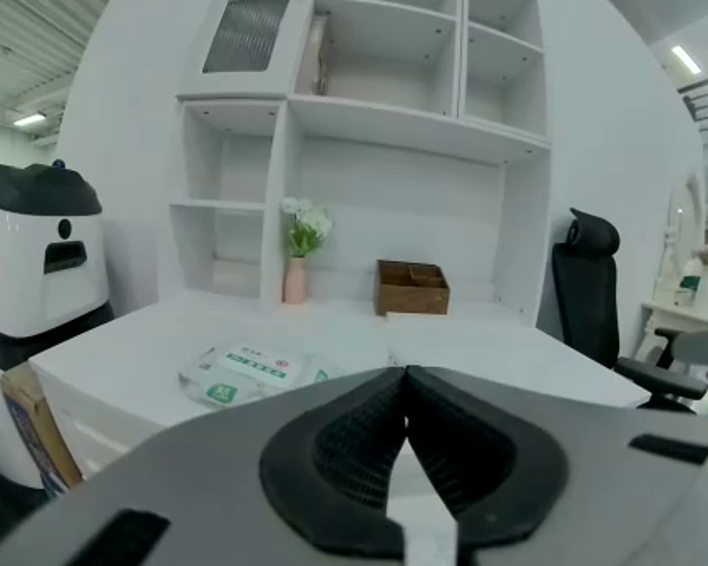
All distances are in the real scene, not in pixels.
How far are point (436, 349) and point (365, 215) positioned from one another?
46.1 cm

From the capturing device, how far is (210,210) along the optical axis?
71.7cm

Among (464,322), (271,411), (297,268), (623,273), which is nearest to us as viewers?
(271,411)

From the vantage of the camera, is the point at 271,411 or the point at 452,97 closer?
the point at 271,411

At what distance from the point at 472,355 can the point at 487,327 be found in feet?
0.590

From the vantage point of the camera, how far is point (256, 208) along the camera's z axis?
1.748 feet

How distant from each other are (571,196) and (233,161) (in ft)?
4.027

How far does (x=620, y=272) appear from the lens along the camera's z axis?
2.604 ft

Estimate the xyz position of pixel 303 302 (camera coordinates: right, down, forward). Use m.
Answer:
(-0.138, 0.053, 0.705)

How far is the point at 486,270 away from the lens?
0.786 m

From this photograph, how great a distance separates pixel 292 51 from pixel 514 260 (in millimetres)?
831

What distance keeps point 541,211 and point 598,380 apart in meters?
0.449

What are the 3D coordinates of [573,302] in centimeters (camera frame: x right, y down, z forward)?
(70.6, 8.4, 63.6)

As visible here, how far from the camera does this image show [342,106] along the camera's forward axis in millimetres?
487

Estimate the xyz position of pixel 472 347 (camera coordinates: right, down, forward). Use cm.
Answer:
(23.7, 13.8, 47.5)

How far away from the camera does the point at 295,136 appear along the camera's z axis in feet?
1.959

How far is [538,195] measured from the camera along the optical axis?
0.548m

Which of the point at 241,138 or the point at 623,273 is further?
the point at 623,273

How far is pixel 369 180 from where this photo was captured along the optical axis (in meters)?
0.732

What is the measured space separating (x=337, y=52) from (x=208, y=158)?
515mm

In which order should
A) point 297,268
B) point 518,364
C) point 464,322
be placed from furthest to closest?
1. point 297,268
2. point 464,322
3. point 518,364

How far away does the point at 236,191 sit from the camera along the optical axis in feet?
2.422

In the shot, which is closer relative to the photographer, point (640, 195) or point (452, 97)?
point (452, 97)
